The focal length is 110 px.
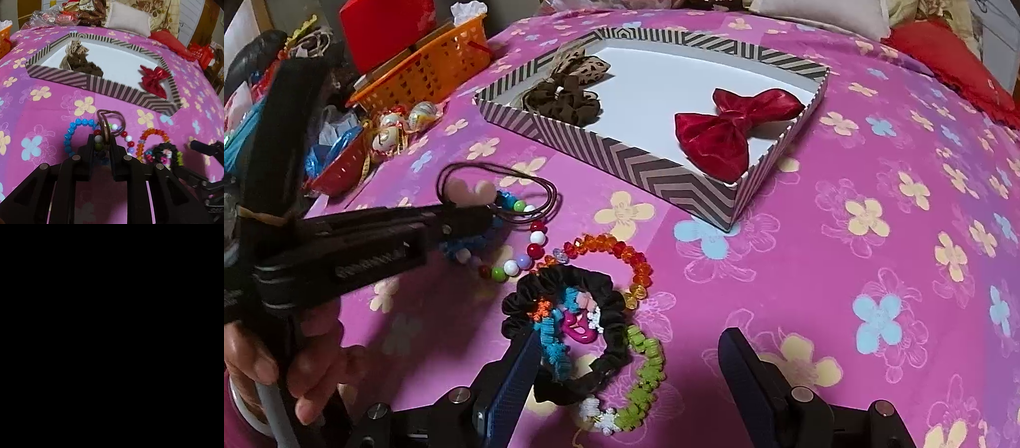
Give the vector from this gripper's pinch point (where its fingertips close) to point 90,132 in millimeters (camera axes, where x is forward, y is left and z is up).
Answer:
(18, 17, 7)

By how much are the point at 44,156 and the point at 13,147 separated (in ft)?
0.190

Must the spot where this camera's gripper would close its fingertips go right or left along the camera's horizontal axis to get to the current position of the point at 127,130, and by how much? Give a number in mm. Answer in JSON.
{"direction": "right", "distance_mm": 38}

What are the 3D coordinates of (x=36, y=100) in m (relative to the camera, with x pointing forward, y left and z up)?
(0.153, 0.134, 0.021)

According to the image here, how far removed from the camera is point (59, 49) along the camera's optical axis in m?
0.255

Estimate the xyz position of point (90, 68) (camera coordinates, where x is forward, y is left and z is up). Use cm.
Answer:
(19.0, 4.0, 8.3)

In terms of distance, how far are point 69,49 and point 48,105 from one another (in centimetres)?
14.1

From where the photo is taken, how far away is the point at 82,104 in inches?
6.73

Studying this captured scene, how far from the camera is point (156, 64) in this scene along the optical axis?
12.93 inches

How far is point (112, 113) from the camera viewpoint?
0.562 ft

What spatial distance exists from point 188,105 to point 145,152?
219 millimetres

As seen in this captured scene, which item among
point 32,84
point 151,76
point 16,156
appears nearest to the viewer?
point 16,156

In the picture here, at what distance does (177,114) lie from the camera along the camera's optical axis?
0.712ft

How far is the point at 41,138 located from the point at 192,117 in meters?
0.337

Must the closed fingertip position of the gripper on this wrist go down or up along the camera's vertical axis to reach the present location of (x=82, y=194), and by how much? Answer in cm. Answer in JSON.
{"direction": "down", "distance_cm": 6.6}

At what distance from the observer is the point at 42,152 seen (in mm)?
113

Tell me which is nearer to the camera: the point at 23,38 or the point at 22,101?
the point at 22,101

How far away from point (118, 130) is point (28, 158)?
0.139m

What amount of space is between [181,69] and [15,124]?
0.618 meters

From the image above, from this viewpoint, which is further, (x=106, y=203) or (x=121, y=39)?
(x=121, y=39)

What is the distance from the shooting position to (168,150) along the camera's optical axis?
0.142m

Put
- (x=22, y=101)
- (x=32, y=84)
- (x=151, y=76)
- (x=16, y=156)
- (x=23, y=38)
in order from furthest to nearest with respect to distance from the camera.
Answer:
(x=23, y=38)
(x=151, y=76)
(x=32, y=84)
(x=22, y=101)
(x=16, y=156)

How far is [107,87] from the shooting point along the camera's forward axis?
0.173 metres

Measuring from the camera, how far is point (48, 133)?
130 mm

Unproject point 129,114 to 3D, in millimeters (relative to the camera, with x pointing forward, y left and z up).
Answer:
(181, -30, -5)

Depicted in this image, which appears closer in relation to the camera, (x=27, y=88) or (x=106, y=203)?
(x=106, y=203)

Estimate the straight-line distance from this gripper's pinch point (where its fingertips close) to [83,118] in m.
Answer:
0.049
